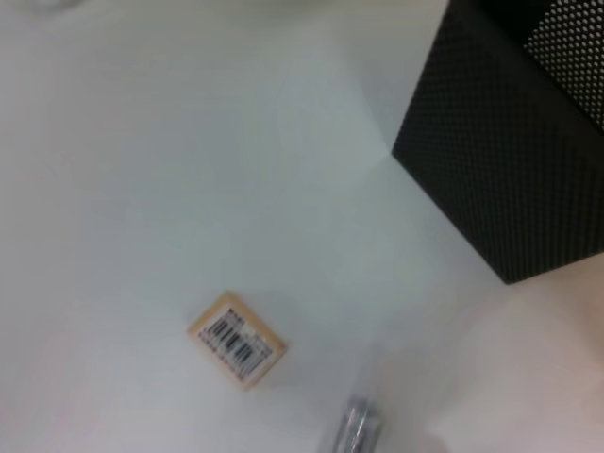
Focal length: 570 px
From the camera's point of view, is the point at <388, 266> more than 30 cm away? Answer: Nope
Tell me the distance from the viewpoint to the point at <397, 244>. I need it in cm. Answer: 22.5 cm
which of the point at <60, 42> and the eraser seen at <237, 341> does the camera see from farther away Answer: The point at <60, 42>
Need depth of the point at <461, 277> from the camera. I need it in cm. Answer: 22.2 cm
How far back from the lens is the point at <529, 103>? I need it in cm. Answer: 13.2 cm
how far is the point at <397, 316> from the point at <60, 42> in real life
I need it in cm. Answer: 18.1 cm
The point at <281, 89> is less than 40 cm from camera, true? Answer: Yep
